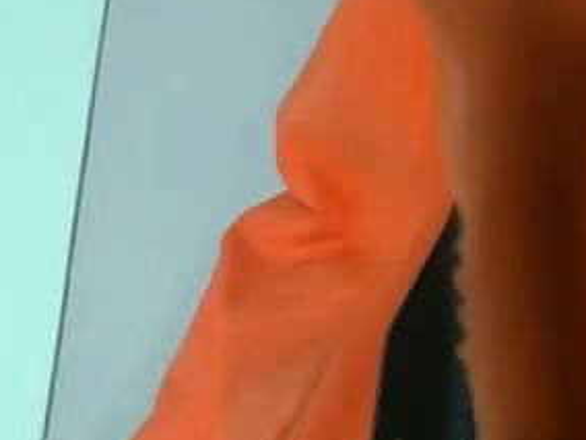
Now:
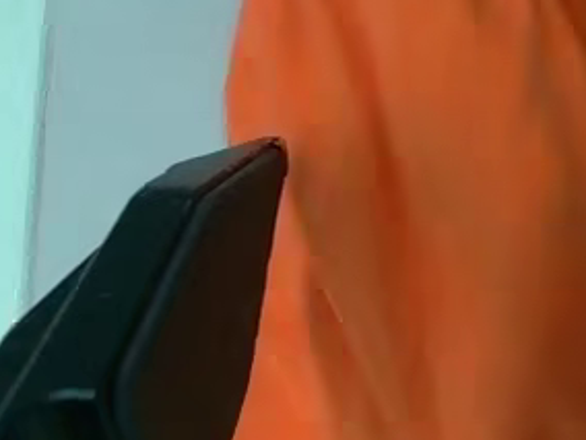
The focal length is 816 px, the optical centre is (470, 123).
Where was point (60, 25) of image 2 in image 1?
out of view
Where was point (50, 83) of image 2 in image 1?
out of view
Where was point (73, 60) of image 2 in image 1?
out of view
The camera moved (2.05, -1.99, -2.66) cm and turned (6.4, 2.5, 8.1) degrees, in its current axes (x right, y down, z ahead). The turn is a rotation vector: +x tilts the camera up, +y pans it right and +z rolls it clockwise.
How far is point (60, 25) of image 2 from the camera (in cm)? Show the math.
Match in image 1: out of view, so can't triangulate
Depth ≈ 35.6 cm
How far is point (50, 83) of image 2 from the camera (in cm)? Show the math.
Match in image 1: out of view, so can't triangulate
Depth ≈ 34.3 cm
